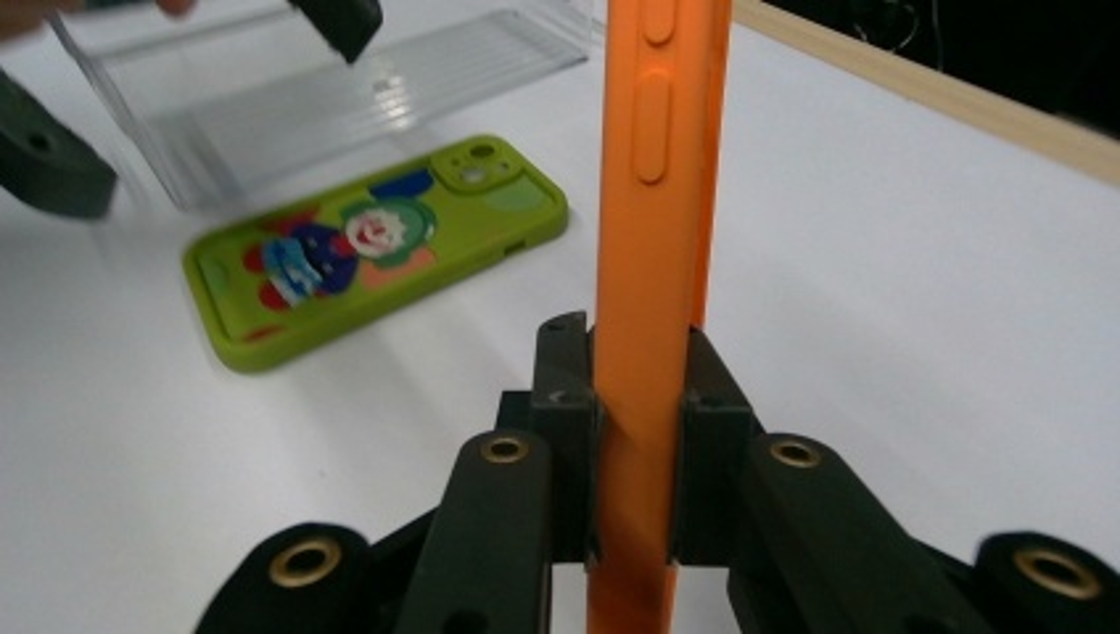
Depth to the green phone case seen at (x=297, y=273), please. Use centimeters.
22.6
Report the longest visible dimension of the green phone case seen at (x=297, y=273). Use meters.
0.150
